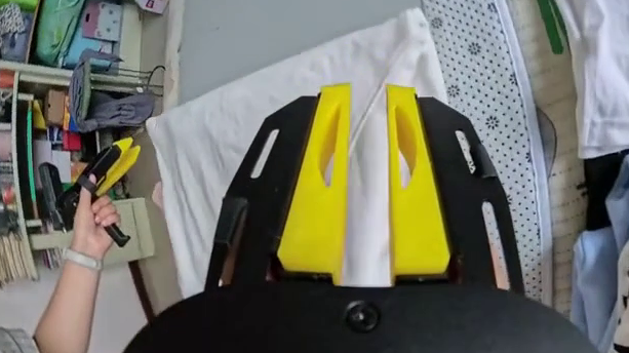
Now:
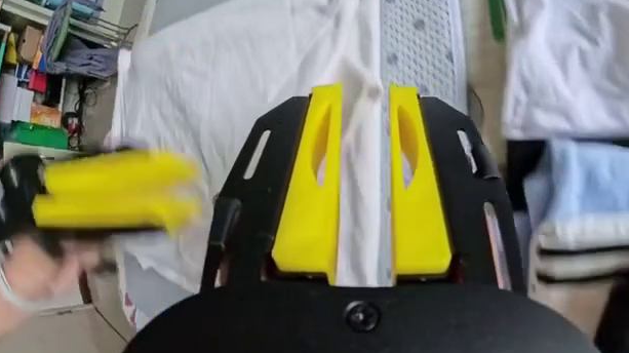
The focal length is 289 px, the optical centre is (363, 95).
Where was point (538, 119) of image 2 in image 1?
[613, 138]
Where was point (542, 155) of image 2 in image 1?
[619, 171]
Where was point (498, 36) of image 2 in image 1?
[557, 50]
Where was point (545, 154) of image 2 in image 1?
[622, 170]
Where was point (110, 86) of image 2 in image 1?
[142, 131]
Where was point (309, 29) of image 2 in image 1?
[356, 69]
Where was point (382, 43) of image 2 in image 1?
[442, 76]
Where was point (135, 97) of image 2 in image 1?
[179, 156]
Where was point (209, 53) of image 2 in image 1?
[251, 108]
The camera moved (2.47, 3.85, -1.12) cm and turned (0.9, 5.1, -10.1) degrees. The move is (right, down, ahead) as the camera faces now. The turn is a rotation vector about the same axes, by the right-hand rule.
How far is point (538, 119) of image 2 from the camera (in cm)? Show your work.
In image 1: (613, 138)
Lens distortion: too large to triangulate
Depth ≈ 16.1 cm
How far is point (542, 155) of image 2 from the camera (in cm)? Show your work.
In image 1: (619, 171)
Lens distortion: too large to triangulate
Depth ≈ 16.3 cm
